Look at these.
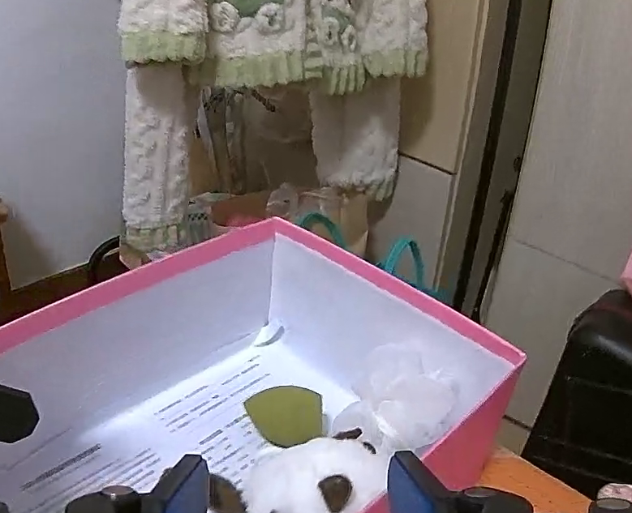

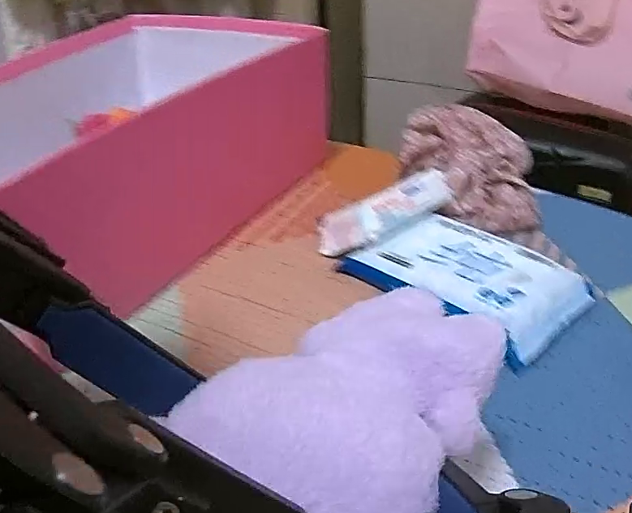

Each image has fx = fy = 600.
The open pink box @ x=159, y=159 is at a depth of 31.3 centimetres.
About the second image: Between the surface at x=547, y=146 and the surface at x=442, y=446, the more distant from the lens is the surface at x=547, y=146.
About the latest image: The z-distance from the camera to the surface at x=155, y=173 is 31.4 centimetres.
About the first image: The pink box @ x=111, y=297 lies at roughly 34.7 centimetres from the camera.
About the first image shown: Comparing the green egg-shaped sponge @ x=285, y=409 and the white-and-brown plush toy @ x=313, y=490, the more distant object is the green egg-shaped sponge.
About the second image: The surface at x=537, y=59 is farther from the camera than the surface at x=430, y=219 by 50.5 centimetres.
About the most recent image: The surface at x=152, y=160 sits 30.9 centimetres from the camera.
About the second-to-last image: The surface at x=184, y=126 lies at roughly 98.3 centimetres from the camera.
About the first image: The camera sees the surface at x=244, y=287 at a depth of 43.8 centimetres.
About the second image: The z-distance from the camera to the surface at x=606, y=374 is 28.1 centimetres.
